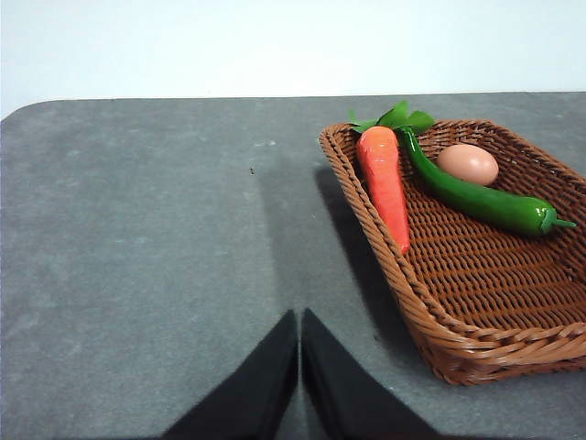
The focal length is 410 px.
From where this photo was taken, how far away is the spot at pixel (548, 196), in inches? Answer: approx. 13.9 in
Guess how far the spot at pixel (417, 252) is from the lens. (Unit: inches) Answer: approx. 13.2 in
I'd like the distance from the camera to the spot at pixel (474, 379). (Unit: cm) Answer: approx. 23.1 cm
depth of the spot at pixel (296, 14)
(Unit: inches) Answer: approx. 25.4 in
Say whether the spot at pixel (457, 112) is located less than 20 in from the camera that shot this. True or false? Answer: false
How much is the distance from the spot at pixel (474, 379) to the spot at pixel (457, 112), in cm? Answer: approx. 53.6 cm
